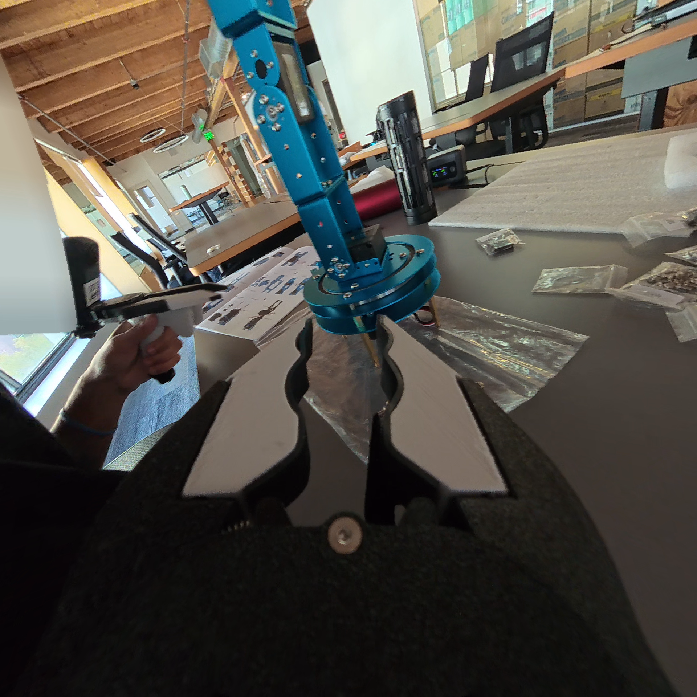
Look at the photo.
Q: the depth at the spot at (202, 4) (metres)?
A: About 4.204 meters
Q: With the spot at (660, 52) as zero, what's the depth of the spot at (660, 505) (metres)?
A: About -0.685 meters
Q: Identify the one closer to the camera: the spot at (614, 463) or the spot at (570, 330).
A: The spot at (614, 463)
